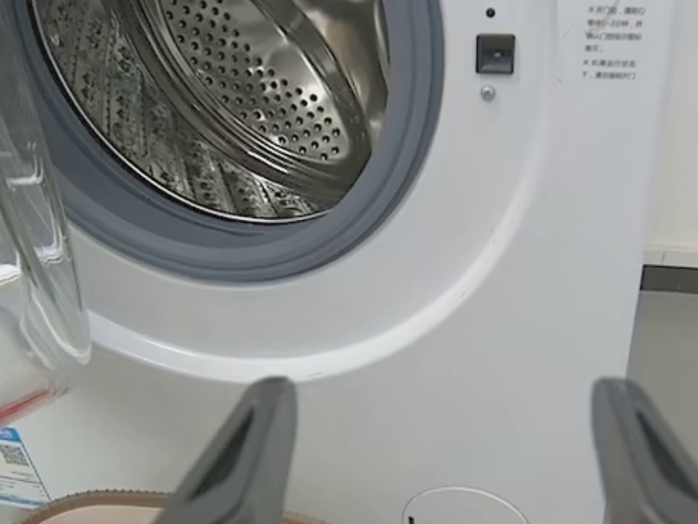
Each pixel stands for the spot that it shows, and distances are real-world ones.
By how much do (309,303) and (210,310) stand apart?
0.273 ft

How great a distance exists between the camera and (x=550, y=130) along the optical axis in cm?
43.9

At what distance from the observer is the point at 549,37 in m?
0.428

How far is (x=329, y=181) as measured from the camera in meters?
0.911

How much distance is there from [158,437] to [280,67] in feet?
1.449

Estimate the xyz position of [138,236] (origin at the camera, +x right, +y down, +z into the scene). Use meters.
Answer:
(-0.157, -0.018, 0.594)

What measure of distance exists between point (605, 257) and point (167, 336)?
35.0 cm

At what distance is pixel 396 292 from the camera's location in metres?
0.543

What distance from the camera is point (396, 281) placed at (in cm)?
53.9

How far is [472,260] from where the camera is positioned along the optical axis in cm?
51.1

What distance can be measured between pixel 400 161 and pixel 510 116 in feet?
0.250

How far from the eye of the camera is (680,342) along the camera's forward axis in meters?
0.993

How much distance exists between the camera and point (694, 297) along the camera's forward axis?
1086 mm

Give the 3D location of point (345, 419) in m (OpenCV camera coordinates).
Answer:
(-0.003, 0.125, 0.593)

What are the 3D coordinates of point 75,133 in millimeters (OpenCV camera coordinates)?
(-211, -97, 629)

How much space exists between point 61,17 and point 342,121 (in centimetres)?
29.4

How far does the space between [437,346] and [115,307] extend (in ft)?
0.870

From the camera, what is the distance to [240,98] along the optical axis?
921 mm
